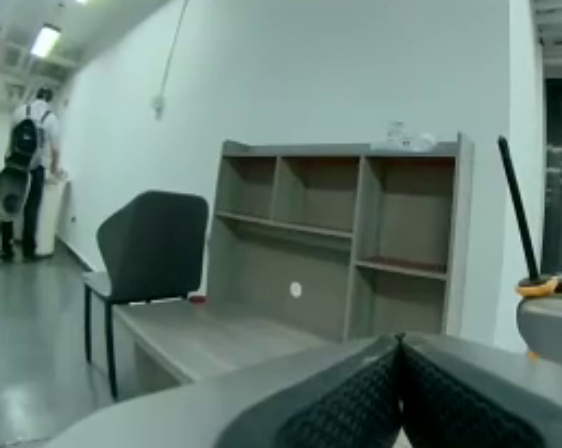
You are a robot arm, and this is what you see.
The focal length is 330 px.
depth order the surface at 421,7 vs the surface at 493,249 - farther: the surface at 421,7
depth order the surface at 558,114 vs the surface at 515,422 - farther: the surface at 558,114
depth order the surface at 142,61 vs the surface at 347,314 - farther: the surface at 142,61
depth reading for the surface at 364,229: 82.3 cm
est. distance the surface at 364,229 to the surface at 421,7: 70.0 cm
3D distance between the surface at 347,314 and the surface at 493,249: 39.5 cm
